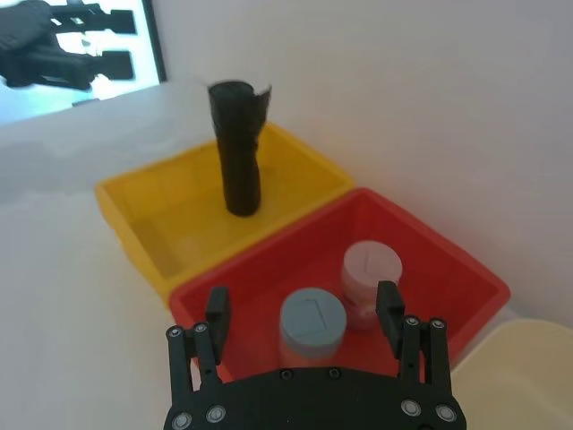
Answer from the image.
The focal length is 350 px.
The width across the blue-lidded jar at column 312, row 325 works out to 4.9 centimetres.
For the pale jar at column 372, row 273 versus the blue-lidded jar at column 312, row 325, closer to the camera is the blue-lidded jar.
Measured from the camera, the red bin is 35.5 centimetres away.
